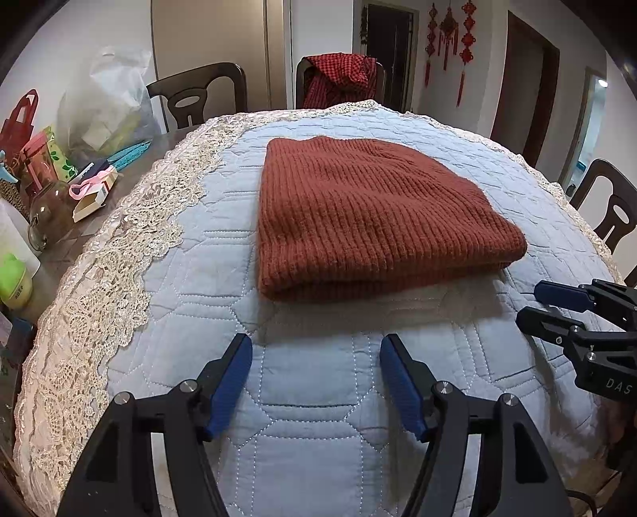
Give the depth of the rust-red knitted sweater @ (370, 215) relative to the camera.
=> From the look of it, the rust-red knitted sweater @ (370, 215) is 131 millimeters from the camera.
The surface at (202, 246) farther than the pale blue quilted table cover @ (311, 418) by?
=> The depth offset of the surface at (202, 246) relative to the pale blue quilted table cover @ (311, 418) is 74 millimeters.
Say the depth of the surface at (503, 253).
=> The camera is separated from the surface at (503, 253) by 122 millimeters.
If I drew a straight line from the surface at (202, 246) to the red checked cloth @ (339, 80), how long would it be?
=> The surface at (202, 246) and the red checked cloth @ (339, 80) sit about 986 millimeters from each other.
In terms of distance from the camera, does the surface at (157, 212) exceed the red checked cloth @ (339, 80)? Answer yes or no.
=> No
